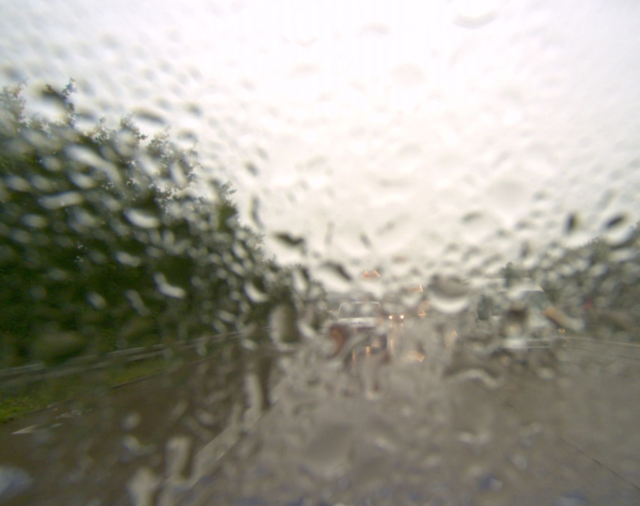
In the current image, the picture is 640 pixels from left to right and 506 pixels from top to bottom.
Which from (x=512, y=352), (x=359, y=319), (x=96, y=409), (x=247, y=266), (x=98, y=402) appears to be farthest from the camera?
(x=247, y=266)

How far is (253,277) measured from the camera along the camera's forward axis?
3357 cm

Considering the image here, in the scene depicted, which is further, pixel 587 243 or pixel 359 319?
pixel 587 243

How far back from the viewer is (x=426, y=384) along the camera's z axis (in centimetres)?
797

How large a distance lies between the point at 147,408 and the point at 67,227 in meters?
11.8

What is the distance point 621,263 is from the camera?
5454 centimetres

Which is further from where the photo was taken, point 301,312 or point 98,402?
point 301,312

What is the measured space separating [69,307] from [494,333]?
45.2 ft

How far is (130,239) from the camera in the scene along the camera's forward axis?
54.0 feet

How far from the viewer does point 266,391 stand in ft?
25.9

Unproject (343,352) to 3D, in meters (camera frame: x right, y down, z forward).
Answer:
(0.87, 3.56, 13.40)

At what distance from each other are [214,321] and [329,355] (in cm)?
1280

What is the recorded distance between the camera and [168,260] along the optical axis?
20518 millimetres

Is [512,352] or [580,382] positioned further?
[512,352]

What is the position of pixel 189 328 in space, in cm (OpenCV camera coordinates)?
(-725, 435, 2221)

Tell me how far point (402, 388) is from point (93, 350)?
37.5 ft

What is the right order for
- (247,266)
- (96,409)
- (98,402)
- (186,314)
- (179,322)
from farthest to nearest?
(247,266) > (186,314) > (179,322) > (98,402) > (96,409)

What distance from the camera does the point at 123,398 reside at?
26.3 ft

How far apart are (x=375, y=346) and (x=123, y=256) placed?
10.6 metres

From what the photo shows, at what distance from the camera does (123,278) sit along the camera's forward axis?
15.7 m

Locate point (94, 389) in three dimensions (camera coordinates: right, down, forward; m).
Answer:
(-4.72, 2.91, 8.31)

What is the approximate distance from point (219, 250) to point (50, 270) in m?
13.4

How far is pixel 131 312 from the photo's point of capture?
1810cm
